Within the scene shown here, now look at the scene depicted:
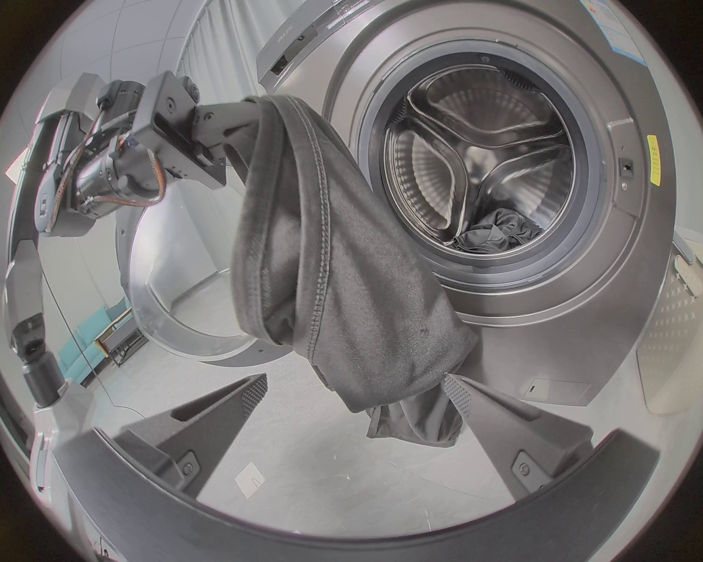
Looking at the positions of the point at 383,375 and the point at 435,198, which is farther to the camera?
the point at 435,198

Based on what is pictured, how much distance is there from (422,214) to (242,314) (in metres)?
0.569

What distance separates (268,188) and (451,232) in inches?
21.49

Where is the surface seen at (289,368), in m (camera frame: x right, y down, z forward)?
(-0.234, 0.328, 0.651)

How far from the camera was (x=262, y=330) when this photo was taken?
9.6cm

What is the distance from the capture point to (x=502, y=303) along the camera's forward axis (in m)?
0.238

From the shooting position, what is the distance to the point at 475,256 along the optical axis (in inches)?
11.71

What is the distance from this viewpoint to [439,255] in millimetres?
324

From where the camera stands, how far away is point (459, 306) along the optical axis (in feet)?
0.952

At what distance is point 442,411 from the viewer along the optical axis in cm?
20.7

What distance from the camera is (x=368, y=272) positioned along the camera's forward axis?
0.109 metres

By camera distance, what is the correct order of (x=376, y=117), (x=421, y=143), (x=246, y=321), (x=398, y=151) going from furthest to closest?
1. (x=398, y=151)
2. (x=421, y=143)
3. (x=376, y=117)
4. (x=246, y=321)

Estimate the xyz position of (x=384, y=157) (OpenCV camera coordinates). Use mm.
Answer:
(54, -210, 288)

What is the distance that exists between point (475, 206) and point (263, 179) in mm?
515

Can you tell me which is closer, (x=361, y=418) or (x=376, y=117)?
(x=376, y=117)

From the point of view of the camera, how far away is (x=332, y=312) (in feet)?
0.340

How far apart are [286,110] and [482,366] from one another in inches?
18.48

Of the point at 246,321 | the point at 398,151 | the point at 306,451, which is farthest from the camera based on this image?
the point at 398,151

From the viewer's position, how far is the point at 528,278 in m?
0.197

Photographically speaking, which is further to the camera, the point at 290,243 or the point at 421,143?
the point at 421,143

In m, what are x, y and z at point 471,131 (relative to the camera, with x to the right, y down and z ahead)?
(0.276, -0.348, 0.328)

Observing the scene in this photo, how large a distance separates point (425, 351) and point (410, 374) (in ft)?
0.061

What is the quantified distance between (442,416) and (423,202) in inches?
20.90
